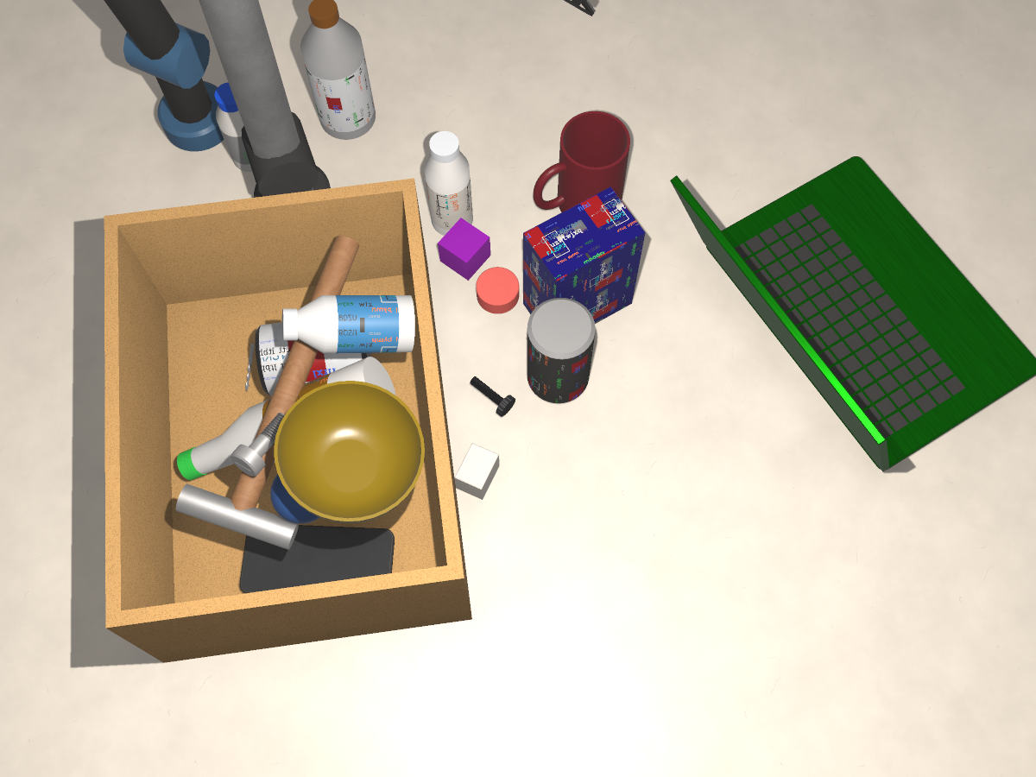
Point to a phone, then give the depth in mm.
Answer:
[317,558], 1154 mm

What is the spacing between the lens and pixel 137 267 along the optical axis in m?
1.172

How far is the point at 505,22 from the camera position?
1423 millimetres

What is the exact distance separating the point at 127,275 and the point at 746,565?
670mm

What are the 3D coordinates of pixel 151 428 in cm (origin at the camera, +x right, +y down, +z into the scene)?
(-35.9, 3.9, 114.5)

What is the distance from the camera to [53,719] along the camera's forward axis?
43.56 inches

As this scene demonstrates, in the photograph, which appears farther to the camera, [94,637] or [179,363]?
[179,363]

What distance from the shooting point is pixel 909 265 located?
1278mm

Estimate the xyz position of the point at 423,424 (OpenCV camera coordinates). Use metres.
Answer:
(-0.099, 0.037, 1.218)

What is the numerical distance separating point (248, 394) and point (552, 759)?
0.486 meters

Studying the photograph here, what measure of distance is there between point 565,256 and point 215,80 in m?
0.543

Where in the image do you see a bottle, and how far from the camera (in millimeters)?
(337, 72), 1248 millimeters

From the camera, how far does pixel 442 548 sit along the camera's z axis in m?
1.166

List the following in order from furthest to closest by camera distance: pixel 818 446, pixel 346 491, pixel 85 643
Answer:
pixel 818 446
pixel 85 643
pixel 346 491

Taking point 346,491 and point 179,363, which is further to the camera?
point 179,363

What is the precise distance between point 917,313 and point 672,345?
0.869 ft

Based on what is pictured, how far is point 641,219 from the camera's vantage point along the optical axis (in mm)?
1315

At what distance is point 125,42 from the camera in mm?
1224

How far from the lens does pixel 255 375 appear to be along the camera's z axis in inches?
48.81
